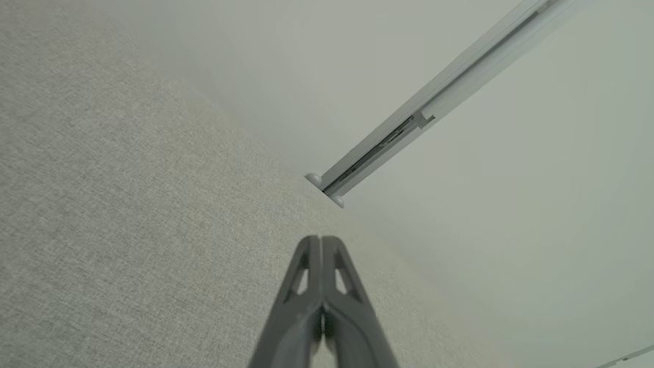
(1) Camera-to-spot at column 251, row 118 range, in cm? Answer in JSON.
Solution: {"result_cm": 75.2}
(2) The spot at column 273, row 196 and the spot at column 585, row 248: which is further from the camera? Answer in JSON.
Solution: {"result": "spot at column 585, row 248"}
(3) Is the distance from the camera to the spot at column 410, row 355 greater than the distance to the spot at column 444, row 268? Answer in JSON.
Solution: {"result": false}
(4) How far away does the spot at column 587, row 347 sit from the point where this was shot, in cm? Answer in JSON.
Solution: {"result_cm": 103.9}
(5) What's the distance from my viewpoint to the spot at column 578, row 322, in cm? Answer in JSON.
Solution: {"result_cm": 98.8}
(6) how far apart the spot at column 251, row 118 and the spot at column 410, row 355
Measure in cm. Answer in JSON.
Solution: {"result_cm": 56.0}
